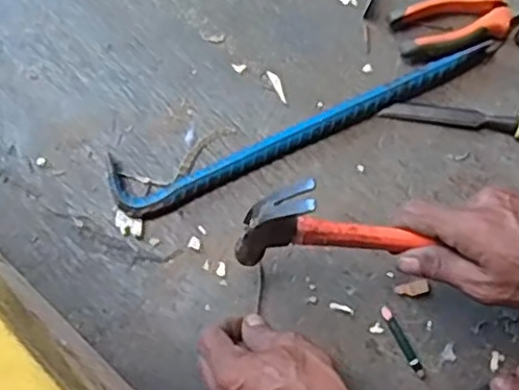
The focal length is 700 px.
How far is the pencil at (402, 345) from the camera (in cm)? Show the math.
Opposite edges: (383, 306), (423, 378)
True size across the view ≈ 6.6 cm
Size in the image = sqrt((423 - 383)^2 + (378 - 306)^2) = 82 px
Distance from the camera = focal length * true size / size in the image = 700 * 6.6 / 82 = 56.3 cm
